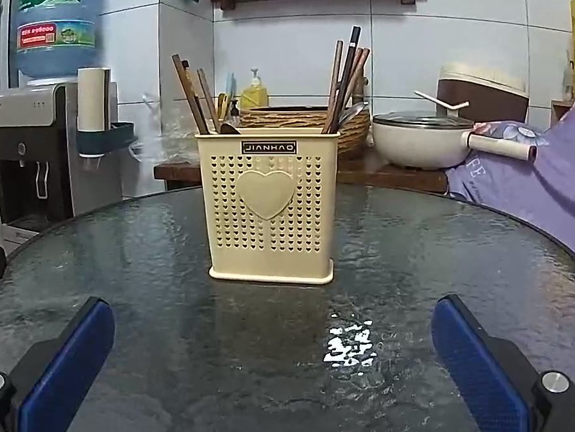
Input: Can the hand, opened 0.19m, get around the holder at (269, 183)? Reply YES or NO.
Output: YES
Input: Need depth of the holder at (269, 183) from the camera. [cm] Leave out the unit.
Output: 39.3
